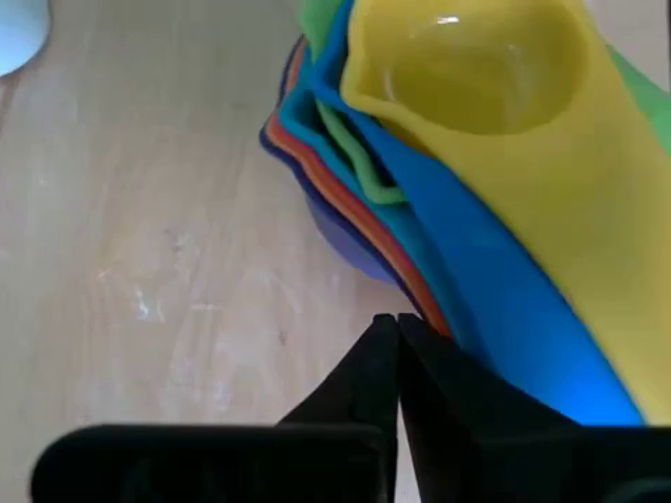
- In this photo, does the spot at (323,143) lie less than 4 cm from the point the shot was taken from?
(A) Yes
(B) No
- B
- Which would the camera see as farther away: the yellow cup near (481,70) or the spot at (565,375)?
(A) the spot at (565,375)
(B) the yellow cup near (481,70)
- B
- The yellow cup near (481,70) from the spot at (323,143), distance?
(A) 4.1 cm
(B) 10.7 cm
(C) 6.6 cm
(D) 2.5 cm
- A
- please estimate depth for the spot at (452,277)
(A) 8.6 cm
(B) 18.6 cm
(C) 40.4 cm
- A
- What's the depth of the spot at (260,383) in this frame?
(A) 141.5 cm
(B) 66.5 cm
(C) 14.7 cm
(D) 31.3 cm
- C
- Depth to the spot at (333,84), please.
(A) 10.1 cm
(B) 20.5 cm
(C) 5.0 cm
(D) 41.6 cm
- A
